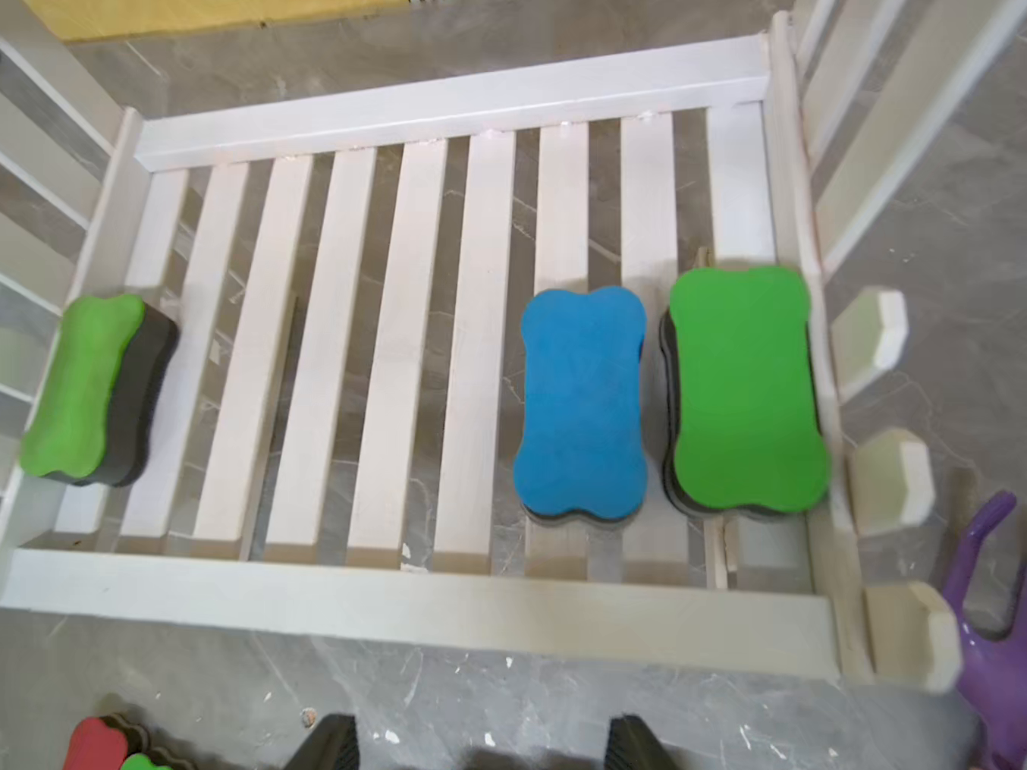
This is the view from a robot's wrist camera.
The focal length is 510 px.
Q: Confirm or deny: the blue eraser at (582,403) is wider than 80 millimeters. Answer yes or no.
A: no
